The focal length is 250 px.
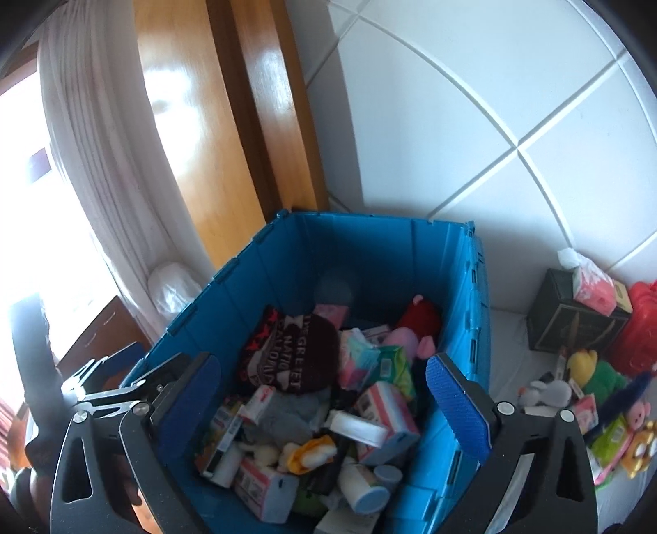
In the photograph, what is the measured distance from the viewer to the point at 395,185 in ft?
1.74

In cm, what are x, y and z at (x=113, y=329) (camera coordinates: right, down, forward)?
(-106.9, 24.8, 93.5)

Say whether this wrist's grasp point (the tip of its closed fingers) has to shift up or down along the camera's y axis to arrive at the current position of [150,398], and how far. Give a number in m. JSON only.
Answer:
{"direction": "down", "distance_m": 0.036}

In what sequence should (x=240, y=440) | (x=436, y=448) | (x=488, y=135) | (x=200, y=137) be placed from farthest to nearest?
(x=200, y=137) → (x=488, y=135) → (x=240, y=440) → (x=436, y=448)

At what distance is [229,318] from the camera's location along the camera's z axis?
1.366ft

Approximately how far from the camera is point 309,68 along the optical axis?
412 mm

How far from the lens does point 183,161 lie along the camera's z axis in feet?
1.78

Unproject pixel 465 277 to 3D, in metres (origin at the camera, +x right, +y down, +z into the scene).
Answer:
(0.204, -0.005, 0.324)

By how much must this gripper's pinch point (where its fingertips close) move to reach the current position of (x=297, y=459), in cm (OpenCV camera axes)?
(-3.5, 19.5, 13.9)

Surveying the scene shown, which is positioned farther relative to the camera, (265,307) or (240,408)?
(265,307)

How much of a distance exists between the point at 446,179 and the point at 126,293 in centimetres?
128.9

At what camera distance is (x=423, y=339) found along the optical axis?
0.47m

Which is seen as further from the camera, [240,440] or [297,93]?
[297,93]

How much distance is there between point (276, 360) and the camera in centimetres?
42.3

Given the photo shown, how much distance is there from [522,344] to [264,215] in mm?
719

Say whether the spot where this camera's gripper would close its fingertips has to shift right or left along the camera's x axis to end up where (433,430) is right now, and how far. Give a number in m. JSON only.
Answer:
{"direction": "right", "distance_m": 0.133}

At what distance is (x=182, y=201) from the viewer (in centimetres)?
95.4

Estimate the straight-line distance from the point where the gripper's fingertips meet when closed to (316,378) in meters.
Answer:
0.27

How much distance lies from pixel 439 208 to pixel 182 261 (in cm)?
126.6

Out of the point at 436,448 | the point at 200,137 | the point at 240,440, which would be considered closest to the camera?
the point at 436,448

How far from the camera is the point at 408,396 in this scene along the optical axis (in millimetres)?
372

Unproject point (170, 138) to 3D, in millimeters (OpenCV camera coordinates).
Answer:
(-407, -378, 504)

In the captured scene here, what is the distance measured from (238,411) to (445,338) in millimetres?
355

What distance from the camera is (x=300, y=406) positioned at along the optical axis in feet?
1.14

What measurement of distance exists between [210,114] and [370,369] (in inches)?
23.87

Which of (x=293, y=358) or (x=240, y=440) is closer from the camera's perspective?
(x=240, y=440)

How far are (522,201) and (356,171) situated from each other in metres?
0.39
